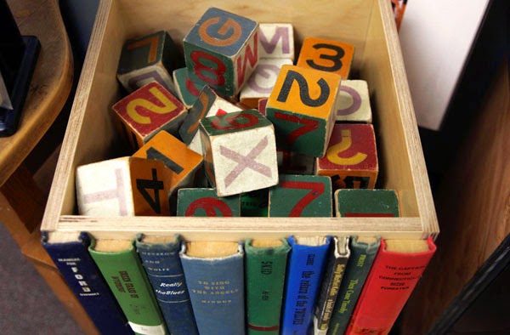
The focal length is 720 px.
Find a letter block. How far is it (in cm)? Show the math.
Pixel: (122, 188)
Opposite edges: (76, 189), (168, 187)
Apparent size = √((168 − 76)² + (189 − 187)²) = 92 px
Real size ≈ 6.1 cm
Distance = focal length × real size / apparent size = 720 × 6.1 / 92 = 47.7 cm
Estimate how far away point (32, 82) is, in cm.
51.2
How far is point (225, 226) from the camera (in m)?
0.441
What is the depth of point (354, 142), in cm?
53.0
